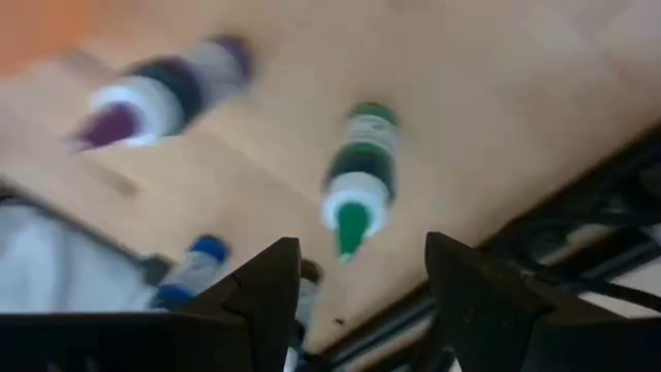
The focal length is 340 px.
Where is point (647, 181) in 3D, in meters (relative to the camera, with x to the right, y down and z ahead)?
(0.179, -0.003, 0.189)

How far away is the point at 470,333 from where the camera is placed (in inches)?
3.14

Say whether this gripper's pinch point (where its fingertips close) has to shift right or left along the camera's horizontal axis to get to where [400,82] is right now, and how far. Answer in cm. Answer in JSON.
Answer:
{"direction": "right", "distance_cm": 3.0}

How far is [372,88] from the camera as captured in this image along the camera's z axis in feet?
0.680

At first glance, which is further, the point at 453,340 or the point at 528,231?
the point at 528,231

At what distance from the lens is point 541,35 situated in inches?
6.87

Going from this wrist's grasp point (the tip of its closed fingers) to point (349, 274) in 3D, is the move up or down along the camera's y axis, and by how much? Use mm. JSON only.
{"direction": "down", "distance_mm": 59}

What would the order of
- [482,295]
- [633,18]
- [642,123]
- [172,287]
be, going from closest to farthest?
[482,295]
[633,18]
[642,123]
[172,287]

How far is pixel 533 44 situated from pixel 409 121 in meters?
0.076

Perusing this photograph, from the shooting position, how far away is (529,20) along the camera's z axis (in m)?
0.172

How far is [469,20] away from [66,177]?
347mm

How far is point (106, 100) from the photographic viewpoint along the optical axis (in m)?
0.142

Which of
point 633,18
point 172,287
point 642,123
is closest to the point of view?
point 633,18

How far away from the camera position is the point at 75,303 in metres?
0.359

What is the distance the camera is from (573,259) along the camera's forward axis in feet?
0.766

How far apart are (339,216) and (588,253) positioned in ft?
0.640

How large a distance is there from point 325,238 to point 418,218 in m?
0.079

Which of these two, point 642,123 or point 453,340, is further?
point 642,123

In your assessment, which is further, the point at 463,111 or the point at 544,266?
the point at 544,266

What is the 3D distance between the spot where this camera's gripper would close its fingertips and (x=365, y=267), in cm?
18.8

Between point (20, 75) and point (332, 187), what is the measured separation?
269mm

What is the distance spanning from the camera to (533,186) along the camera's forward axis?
8.66 inches

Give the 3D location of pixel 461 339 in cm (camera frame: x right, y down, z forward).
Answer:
(3.3, 3.8, 8.4)

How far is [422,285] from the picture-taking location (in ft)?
0.937

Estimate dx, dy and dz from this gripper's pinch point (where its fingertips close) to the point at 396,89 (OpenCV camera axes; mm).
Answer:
(28, -78, 95)

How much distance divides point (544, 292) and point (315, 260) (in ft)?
0.796

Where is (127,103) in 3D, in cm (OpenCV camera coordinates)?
(-8.7, -3.5, 14.2)
